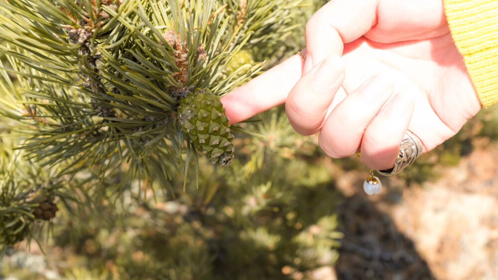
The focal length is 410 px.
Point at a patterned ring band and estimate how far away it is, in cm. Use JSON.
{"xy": [406, 154], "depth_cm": 16.7}
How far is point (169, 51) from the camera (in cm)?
12.9
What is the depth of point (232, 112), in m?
0.16
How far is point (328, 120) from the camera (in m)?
0.16
